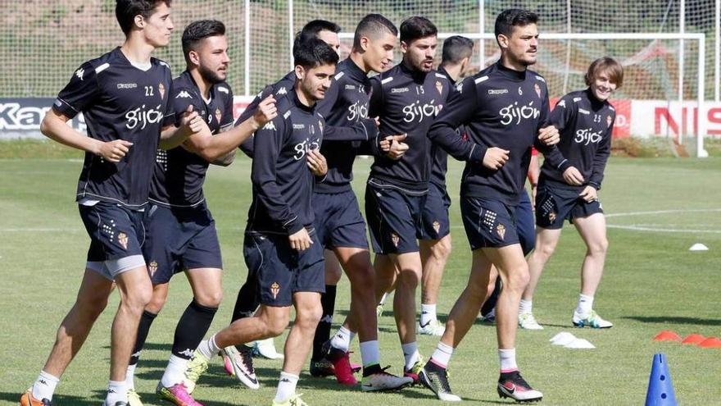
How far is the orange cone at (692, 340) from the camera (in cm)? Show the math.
Edges: (681, 341), (706, 337)
Physical size ≈ 19.4 cm
Size in the image = √((706 − 681)² + (341 − 337)²) = 25 px
Focal length ≈ 2580 px
Depth = focal length × physical size / size in the image = 2580 × 19.4 / 25 = 2002.1 cm
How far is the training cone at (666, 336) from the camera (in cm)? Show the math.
Edges: (653, 337), (682, 338)
Physical size ≈ 22.2 cm
Size in the image = √((682 − 653)² + (338 − 337)²) = 29 px
Depth = focal length × physical size / size in the image = 2580 × 22.2 / 29 = 1975.0 cm
